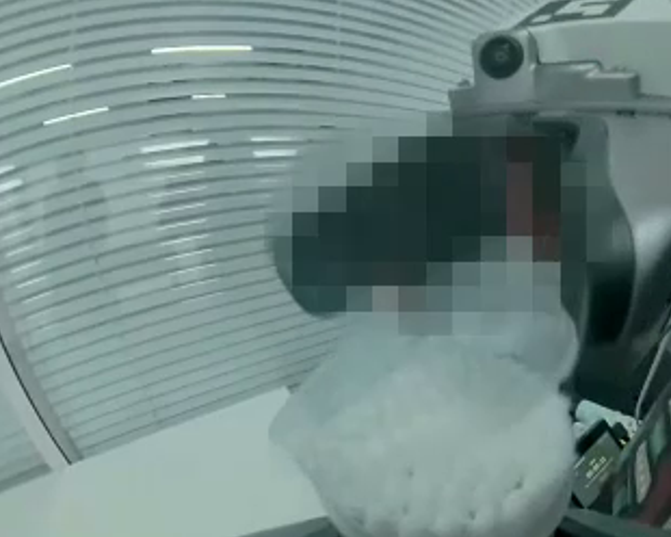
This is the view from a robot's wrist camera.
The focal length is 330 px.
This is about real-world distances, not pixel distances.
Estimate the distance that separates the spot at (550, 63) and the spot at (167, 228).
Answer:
Roughly 18.7 in.
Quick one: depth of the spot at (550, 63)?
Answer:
Roughly 4.1 in.
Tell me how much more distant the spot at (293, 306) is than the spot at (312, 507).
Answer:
Roughly 10.2 in.
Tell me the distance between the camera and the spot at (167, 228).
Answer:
Roughly 18.5 in.
